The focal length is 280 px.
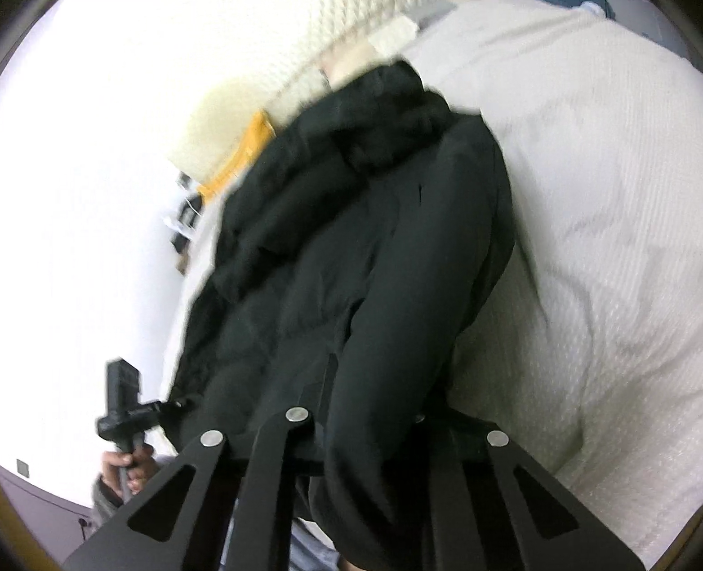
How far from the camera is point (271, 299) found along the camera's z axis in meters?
0.34

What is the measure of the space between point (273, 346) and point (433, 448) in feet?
0.83

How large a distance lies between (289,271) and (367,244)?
12.5 cm

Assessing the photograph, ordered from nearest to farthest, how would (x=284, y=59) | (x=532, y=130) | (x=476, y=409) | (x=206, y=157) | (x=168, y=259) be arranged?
(x=476, y=409) → (x=532, y=130) → (x=284, y=59) → (x=206, y=157) → (x=168, y=259)

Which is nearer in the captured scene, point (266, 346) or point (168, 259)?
point (266, 346)

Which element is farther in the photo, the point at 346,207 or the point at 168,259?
the point at 168,259

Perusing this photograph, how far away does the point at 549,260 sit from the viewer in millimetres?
168

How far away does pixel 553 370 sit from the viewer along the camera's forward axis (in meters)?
0.14

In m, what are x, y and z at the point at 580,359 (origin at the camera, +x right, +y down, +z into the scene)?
(0.146, 0.046, 0.127)

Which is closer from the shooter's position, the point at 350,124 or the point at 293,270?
the point at 350,124

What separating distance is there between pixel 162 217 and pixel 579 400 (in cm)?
216.1

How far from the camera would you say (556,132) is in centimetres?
18.5

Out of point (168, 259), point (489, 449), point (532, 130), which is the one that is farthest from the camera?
point (168, 259)

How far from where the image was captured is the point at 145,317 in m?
1.27

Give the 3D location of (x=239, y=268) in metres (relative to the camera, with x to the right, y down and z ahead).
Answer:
(-0.160, -0.025, 0.374)

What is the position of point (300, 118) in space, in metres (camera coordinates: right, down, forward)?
(-0.067, -0.221, 0.315)

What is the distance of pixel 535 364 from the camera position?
0.490ft

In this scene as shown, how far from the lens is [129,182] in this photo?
139.9 cm

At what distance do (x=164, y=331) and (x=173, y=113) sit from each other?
1250 mm

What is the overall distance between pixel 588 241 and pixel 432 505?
8.17 inches

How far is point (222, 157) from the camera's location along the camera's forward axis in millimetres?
1260

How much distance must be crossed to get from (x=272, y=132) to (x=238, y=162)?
8.58 inches

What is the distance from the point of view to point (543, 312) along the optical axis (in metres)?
0.16
